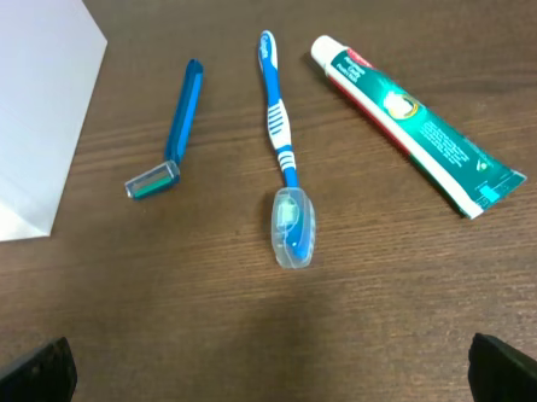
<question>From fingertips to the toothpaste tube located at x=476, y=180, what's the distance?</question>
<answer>Straight-line range from the fingertips to the toothpaste tube located at x=476, y=180: 15.2 cm.</answer>
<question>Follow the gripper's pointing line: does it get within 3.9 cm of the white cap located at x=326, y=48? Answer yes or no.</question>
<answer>no</answer>
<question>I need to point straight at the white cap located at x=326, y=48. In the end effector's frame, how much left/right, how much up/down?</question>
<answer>To center the white cap located at x=326, y=48 on the tool axis, the gripper moves 3.9 cm right and 6.5 cm up.</answer>
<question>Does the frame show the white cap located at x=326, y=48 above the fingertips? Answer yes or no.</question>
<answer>Yes.</answer>
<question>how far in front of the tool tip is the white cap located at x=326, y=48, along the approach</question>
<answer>Along the gripper's pointing direction, the white cap located at x=326, y=48 lies ahead of the fingertips by 19.3 cm.</answer>
